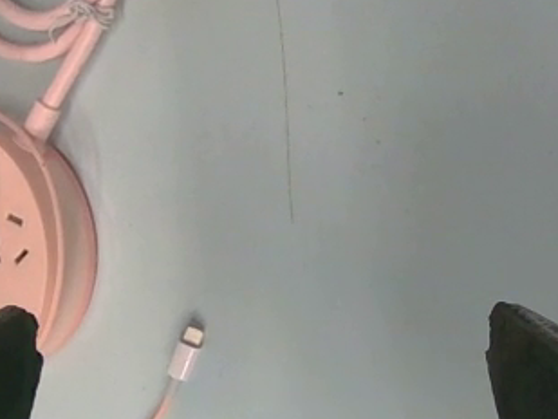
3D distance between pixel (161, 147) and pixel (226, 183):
3 cm
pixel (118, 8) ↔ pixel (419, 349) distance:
17 cm
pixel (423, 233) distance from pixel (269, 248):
5 cm
